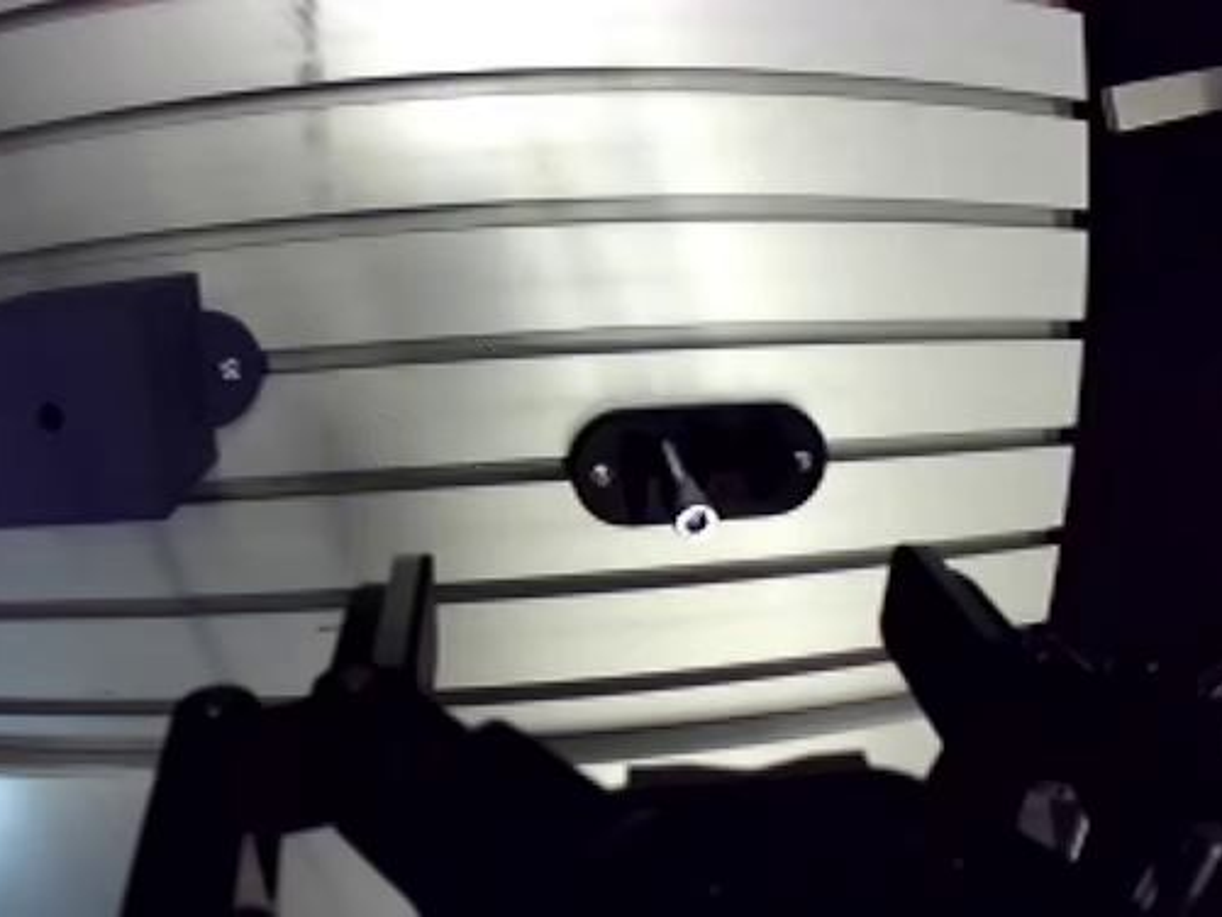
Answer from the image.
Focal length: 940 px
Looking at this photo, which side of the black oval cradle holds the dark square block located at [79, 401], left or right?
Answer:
left
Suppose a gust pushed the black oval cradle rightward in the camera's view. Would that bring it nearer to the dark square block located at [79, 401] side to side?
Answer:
no
